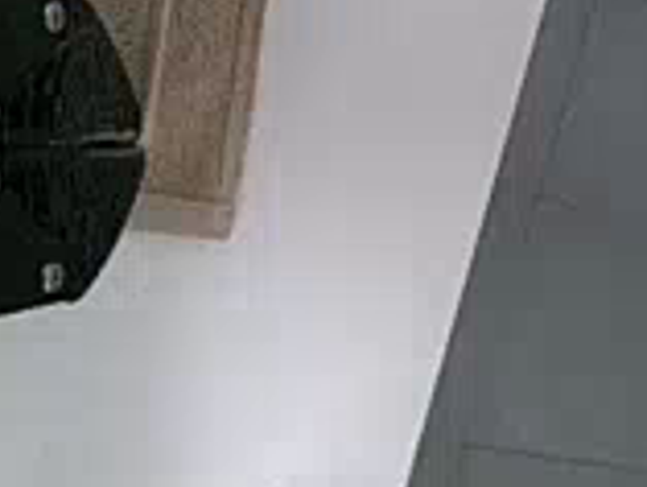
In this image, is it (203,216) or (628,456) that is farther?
(628,456)

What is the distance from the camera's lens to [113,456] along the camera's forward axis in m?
0.351

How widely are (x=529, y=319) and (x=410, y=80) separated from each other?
3.891ft

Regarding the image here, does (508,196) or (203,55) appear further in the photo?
(508,196)

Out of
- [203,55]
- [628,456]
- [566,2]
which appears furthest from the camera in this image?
[628,456]

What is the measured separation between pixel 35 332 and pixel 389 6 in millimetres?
185

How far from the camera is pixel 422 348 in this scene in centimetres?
40.5

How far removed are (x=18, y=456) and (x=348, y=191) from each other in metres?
0.154

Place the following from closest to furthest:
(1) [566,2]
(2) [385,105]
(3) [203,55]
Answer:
(3) [203,55] → (2) [385,105] → (1) [566,2]

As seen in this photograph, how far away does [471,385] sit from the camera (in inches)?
57.83

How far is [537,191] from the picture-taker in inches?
57.79

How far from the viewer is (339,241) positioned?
378 millimetres

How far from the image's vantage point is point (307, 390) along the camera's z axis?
38.3 centimetres

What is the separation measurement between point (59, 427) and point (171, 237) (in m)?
0.076

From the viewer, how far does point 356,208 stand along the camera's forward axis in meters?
0.379

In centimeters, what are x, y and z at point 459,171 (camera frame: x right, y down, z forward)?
(6.2, -3.3, 40.0)

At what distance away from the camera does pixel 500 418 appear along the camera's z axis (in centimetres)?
151.1

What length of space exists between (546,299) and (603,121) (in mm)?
326

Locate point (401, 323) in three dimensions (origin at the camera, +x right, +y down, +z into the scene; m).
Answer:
(0.035, 0.035, 0.399)

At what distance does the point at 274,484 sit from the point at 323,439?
2.7 centimetres

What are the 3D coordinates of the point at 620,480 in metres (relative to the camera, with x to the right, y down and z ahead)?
(0.562, 0.447, 1.686)

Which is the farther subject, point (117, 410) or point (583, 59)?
point (583, 59)

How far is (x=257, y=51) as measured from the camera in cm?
33.8
